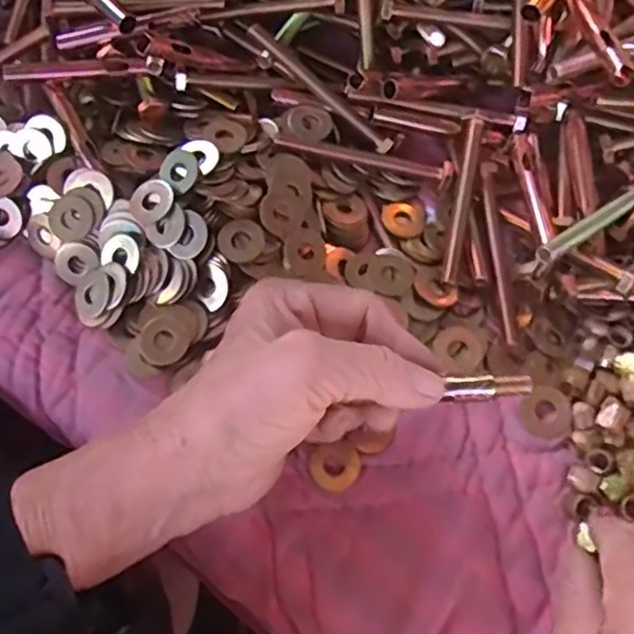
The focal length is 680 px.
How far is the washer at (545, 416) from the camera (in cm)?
33.6
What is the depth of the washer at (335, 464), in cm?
32.5
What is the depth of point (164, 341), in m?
0.34
